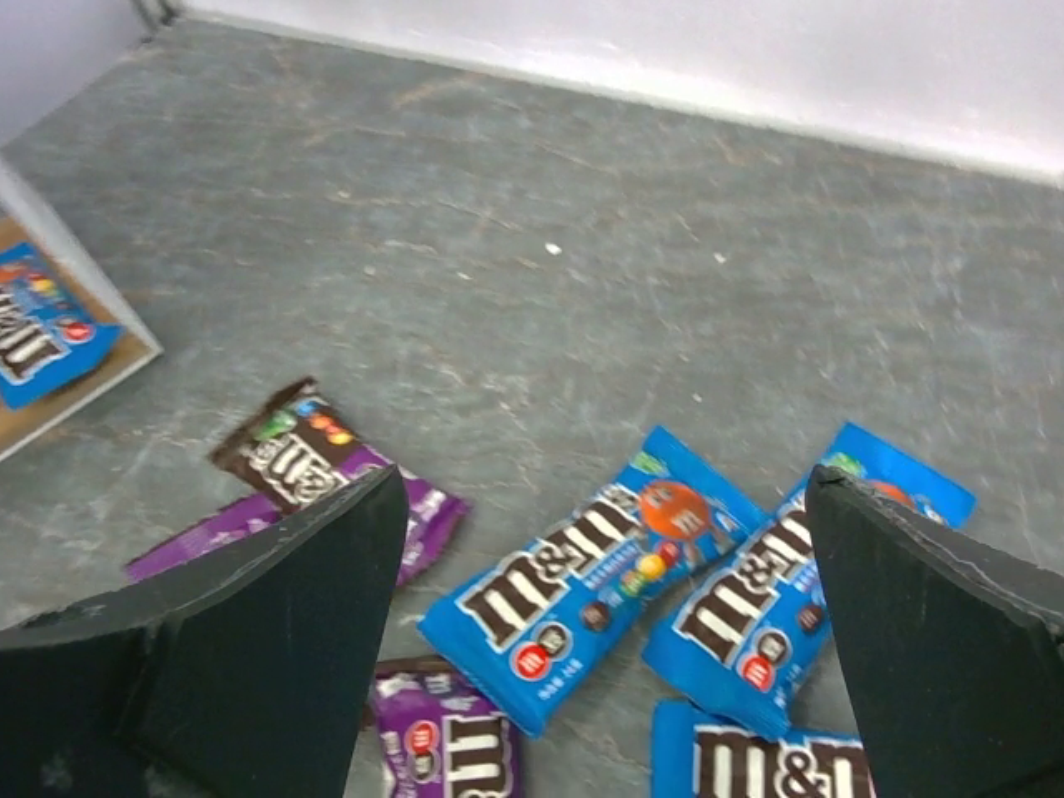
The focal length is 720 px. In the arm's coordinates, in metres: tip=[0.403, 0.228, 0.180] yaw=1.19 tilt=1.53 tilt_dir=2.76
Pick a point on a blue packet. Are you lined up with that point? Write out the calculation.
Blue packet: at (534, 619)
Going straight down, the gripper lands at: (638, 696)
Gap right in the picture ≈ -0.037 m
Gap up in the picture ≈ 0.021 m
Picture right, in the arm's axes = (cos(yaw), sin(yaw)) = (cos(1.19), sin(1.19)) = (0.372, 0.928)
Picture up, in the arm's axes = (-sin(yaw), cos(yaw)) = (-0.928, 0.372)
Move = gap right · picture right + gap up · picture up = -0.037 · (0.372, 0.928) + 0.021 · (-0.928, 0.372) = (-0.033, -0.027) m
New position = tip + move = (0.403, 0.228) + (-0.033, -0.027) = (0.370, 0.201) m
Length of the move = √((-0.033)² + (-0.027)²) = 0.043 m
Lined up (within 0.02 m)? 0.043 ≥ 0.02, so no
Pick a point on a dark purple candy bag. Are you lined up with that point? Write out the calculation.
Dark purple candy bag: at (446, 732)
Going straight down, the gripper lands at: (638, 696)
Gap right in the picture ≈ -0.068 m
Gap up in the picture ≈ -0.016 m
Picture right, in the arm's axes = (cos(yaw), sin(yaw)) = (cos(1.19), sin(1.19)) = (0.372, 0.928)
Picture up, in the arm's axes = (-sin(yaw), cos(yaw)) = (-0.928, 0.372)
Move = gap right · picture right + gap up · picture up = -0.068 · (0.372, 0.928) + (-0.016) · (-0.928, 0.372) = (-0.010, -0.069) m
New position = tip + move = (0.403, 0.228) + (-0.010, -0.069) = (0.393, 0.159) m
Length of the move = √((-0.010)² + (-0.069)²) = 0.070 m
Lined up (within 0.02 m)? 0.070 ≥ 0.02, so no
